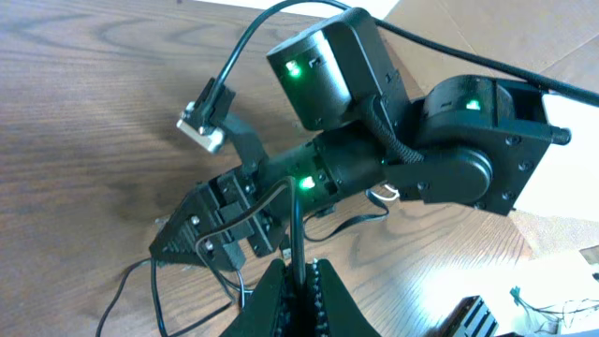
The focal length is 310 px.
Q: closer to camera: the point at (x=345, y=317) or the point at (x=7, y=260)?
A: point at (x=345, y=317)
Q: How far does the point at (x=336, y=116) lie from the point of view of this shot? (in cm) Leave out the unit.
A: 19
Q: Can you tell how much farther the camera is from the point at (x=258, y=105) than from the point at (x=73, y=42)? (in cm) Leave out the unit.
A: 13
